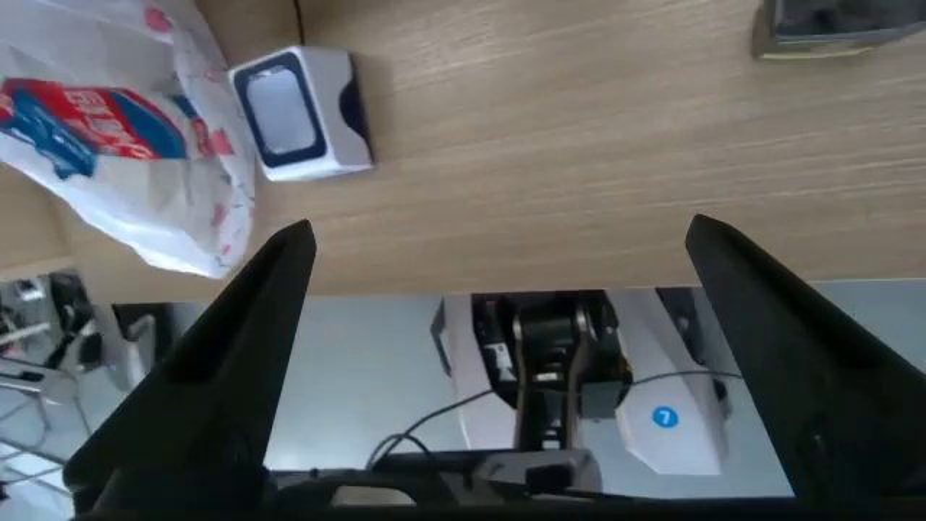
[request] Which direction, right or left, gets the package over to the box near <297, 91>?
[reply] right
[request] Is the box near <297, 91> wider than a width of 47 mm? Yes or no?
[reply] yes
